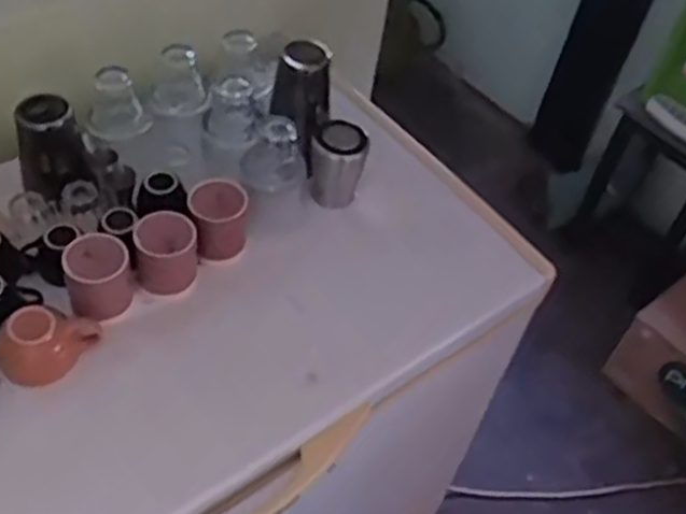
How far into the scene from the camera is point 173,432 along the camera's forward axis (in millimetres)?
864

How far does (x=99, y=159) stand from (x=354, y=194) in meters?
0.324

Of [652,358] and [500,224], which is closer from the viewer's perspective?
[500,224]

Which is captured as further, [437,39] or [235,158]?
[437,39]

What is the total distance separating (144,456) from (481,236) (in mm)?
515

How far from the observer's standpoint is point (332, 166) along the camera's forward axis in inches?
39.55

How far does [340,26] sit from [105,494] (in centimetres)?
100.4

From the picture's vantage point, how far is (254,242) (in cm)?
96.4

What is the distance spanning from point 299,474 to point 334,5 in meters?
0.956

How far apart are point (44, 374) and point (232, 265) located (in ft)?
0.795

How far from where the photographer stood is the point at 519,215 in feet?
8.917

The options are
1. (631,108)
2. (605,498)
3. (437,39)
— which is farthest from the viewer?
(437,39)

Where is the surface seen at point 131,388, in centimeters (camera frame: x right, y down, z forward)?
(-22.8, 14.3, 86.3)

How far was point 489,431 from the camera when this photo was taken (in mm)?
1738

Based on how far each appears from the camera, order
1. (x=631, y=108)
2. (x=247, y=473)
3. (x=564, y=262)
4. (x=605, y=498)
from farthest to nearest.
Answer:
(x=564, y=262) > (x=631, y=108) > (x=605, y=498) > (x=247, y=473)

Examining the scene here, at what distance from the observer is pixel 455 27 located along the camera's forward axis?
2.716 m

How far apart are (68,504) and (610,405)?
1366mm

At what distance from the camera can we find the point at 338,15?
151.7 centimetres

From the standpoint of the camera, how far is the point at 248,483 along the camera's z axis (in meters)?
0.865

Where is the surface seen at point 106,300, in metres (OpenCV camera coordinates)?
(-0.261, 0.048, 0.880)

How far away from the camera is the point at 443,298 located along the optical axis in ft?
3.405

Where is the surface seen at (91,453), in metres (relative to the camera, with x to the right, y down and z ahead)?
(-0.264, 0.206, 0.836)
